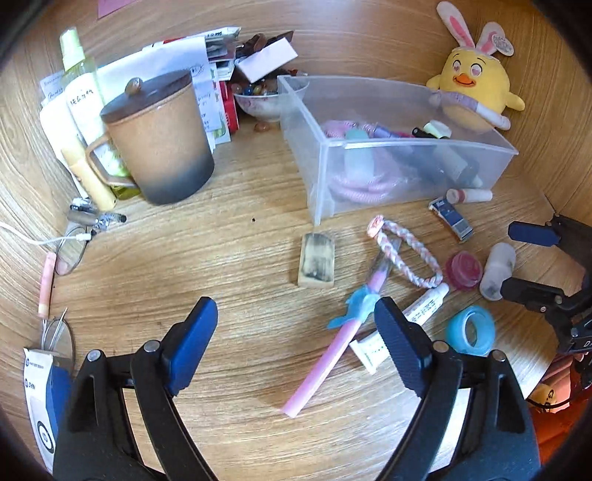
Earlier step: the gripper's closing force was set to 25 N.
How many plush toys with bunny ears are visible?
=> One
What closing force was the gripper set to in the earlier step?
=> The gripper's closing force was set to 25 N.
The point at 362,303 and point 235,234: how much farther off is the second one? (in centimetres)
=> approx. 4.6 cm
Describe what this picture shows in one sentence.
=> Black robot grippers with blue pads reach over a wooden surface holding a brown mug, a clear plastic bin, a yellow plush toy with bunny ears, and various small items.
What's the camera depth reading for point 421,337? (in centimetres)
=> approx. 7.3 cm
Which is at less depth: point 419,90 or the lidded brown mug at 159,140?
=> the lidded brown mug at 159,140
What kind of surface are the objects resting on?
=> A light wood-grain surface
